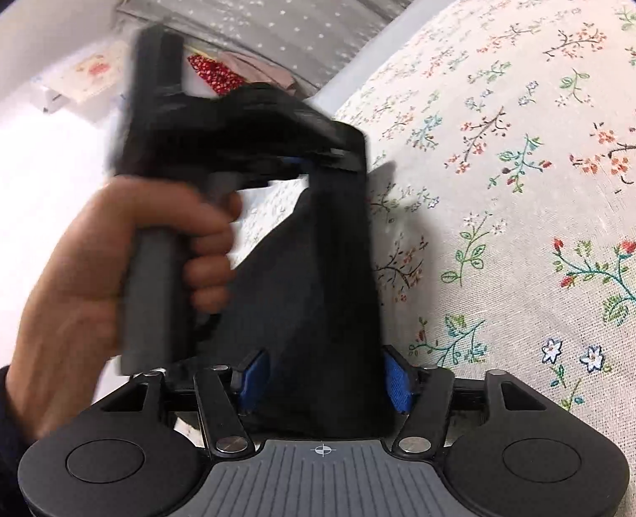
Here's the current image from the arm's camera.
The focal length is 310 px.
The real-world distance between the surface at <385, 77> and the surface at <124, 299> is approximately 375 millimeters.
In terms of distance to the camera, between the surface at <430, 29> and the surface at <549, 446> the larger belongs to the surface at <430, 29>.
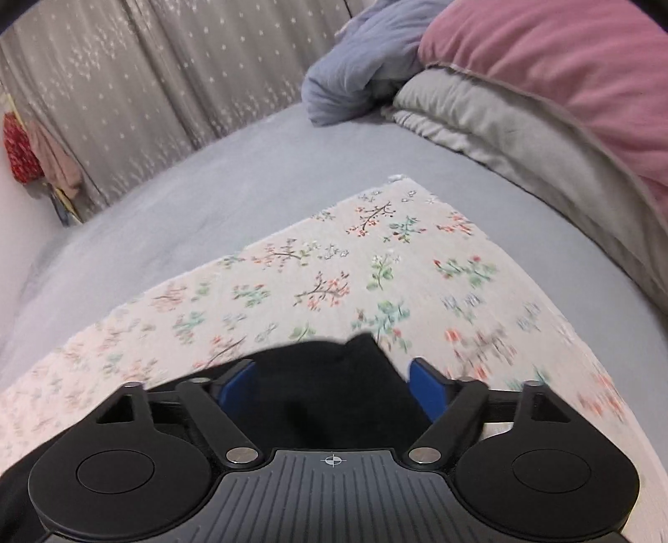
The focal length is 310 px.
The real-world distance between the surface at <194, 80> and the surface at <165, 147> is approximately 459 millimeters.
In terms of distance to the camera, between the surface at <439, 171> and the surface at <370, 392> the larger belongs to the surface at <439, 171>.
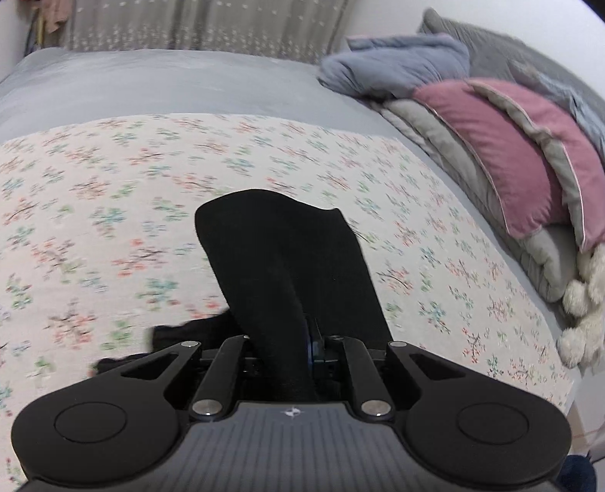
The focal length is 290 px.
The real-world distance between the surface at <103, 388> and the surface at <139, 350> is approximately 168 millimeters.
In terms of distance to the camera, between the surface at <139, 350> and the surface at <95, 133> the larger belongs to the surface at <95, 133>.
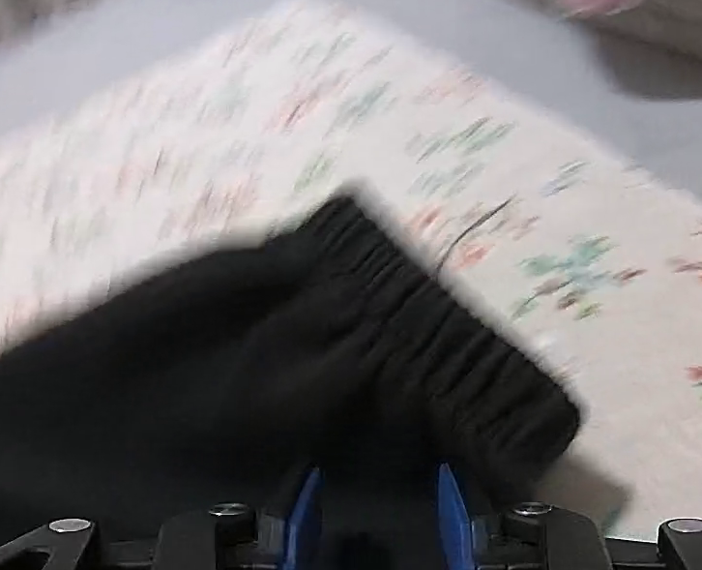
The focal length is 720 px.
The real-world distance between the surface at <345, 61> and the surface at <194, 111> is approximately 103 millimeters.
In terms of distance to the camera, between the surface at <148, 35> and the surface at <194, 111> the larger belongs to the surface at <148, 35>.
